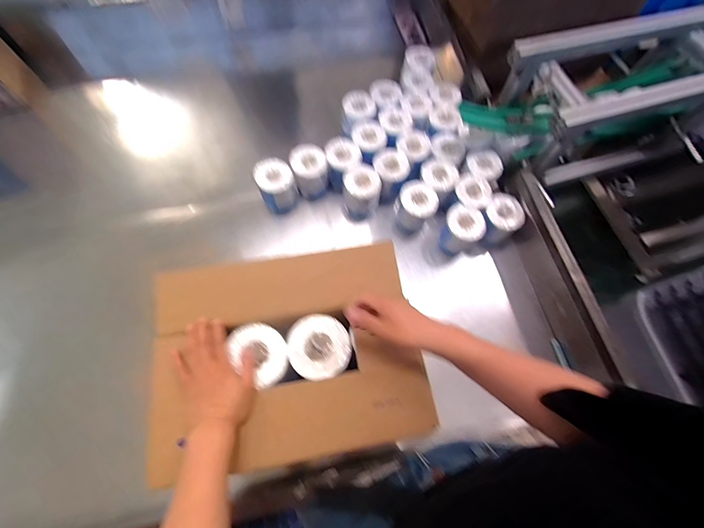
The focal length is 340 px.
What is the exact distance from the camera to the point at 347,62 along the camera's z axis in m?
1.441

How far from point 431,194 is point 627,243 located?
185.7 centimetres

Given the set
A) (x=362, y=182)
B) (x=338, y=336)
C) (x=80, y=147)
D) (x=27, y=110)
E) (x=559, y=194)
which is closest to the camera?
(x=338, y=336)

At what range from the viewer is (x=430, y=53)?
1.115 m

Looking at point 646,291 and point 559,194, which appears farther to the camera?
point 559,194

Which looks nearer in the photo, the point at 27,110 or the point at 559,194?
the point at 27,110

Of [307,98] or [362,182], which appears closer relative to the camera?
[362,182]

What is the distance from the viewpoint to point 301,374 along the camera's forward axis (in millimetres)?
509

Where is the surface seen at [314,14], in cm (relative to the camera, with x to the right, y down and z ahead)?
(-14.6, -96.2, 129.5)

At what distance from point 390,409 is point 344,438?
77 millimetres

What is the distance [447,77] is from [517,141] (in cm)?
39.1

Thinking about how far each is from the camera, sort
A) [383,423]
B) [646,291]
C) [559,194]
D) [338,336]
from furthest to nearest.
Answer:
1. [559,194]
2. [646,291]
3. [338,336]
4. [383,423]

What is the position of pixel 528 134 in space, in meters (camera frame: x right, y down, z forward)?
(0.504, -0.371, 0.960)

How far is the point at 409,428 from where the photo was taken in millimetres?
473

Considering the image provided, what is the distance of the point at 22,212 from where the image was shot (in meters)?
1.028

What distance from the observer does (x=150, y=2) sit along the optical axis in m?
1.131

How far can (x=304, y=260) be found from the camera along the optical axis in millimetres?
561

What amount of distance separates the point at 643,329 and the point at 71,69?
219.5 cm

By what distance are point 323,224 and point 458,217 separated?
1.249 feet

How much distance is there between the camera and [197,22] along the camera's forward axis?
121.6cm

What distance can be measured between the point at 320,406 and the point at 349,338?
10.7 centimetres

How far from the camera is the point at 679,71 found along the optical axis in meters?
1.025

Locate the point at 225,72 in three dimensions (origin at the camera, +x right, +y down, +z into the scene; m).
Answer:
(-0.520, -0.784, 1.377)
